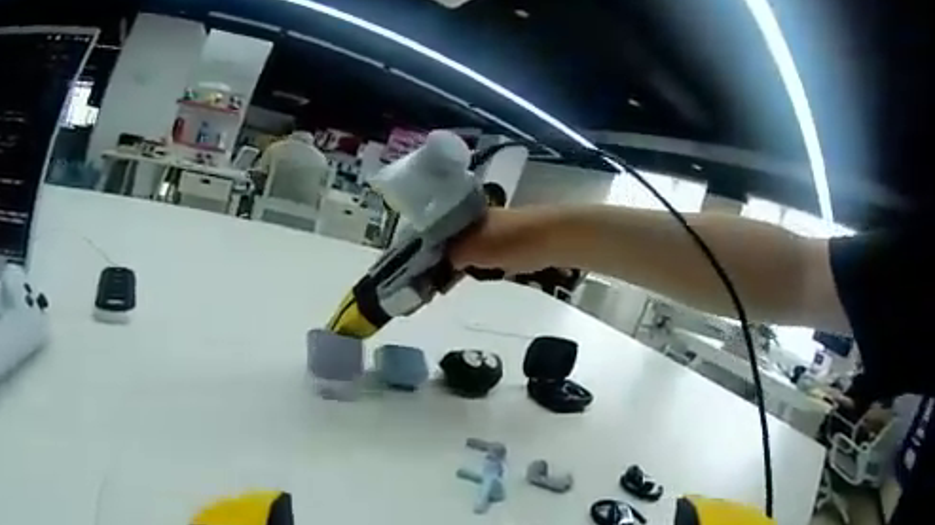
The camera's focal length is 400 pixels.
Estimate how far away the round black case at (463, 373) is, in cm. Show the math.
Actual size ≈ 6.3 cm
Endpoints: (442, 373), (501, 373)
Size in the image = 501 - 442 = 59 px
Distance from the camera = focal length × actual size / size in the image = 400 × 6.3 / 59 = 42.7 cm
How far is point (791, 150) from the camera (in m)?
2.85
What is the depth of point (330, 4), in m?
2.76
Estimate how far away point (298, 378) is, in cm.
31.6
